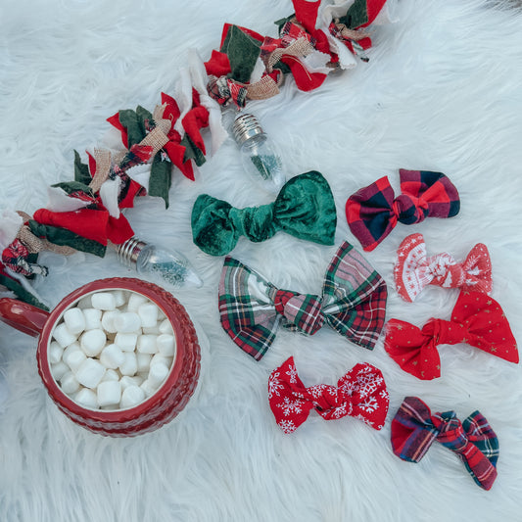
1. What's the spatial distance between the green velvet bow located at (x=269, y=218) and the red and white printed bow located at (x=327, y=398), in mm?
About 137 mm
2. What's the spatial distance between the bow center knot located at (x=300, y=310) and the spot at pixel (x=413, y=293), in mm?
About 88 mm
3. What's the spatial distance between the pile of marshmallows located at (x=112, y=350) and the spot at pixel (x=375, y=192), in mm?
About 226 mm
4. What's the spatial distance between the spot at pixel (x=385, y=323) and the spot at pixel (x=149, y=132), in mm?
About 225 mm
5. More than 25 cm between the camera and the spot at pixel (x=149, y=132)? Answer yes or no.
Yes
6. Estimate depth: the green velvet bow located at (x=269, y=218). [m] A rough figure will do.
About 0.54 m
